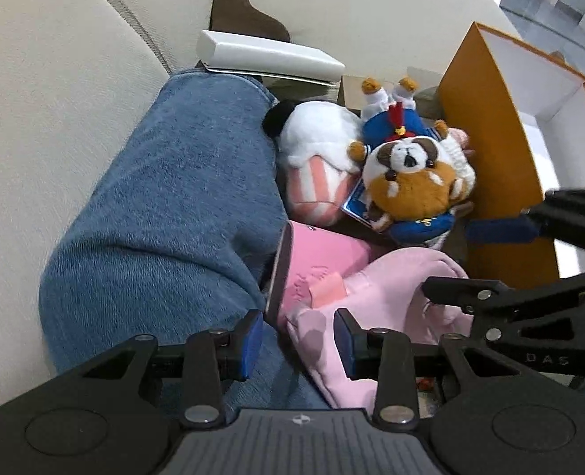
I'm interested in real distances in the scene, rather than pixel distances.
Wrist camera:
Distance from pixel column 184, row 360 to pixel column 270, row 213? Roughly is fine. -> I get 16 cm.
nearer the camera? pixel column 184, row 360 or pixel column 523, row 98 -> Looks like pixel column 184, row 360.
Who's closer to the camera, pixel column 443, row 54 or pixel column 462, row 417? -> Pretty sure it's pixel column 462, row 417.
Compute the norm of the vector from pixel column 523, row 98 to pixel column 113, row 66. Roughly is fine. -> Best guess: 51 cm.
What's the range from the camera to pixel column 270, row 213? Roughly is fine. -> It's about 23 cm away.
